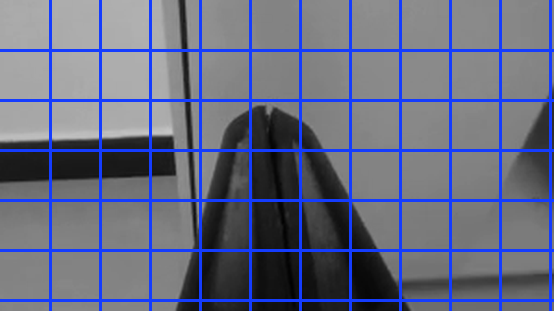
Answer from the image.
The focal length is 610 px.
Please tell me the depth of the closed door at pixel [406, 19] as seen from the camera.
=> ~15.0in
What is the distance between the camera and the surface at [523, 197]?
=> ~27.5in
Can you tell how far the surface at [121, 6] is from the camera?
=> ~25.9in
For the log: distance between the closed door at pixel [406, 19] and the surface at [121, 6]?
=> ~15.2in
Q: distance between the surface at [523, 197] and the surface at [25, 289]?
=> ~23.5in
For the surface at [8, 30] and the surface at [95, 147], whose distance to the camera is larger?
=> The surface at [95, 147]
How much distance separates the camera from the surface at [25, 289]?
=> ~28.1in
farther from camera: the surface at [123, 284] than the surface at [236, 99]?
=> Yes
